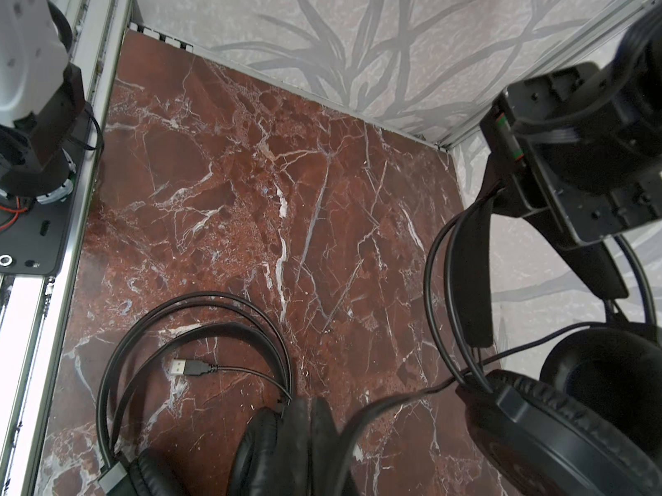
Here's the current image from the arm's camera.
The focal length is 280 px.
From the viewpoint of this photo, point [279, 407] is 31.4 cm away.
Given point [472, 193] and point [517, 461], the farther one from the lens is point [472, 193].
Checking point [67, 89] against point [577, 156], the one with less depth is point [577, 156].
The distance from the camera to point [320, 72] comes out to 57.1 cm.
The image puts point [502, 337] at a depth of 63.6 cm.
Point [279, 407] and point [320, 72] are 56.7 cm apart.
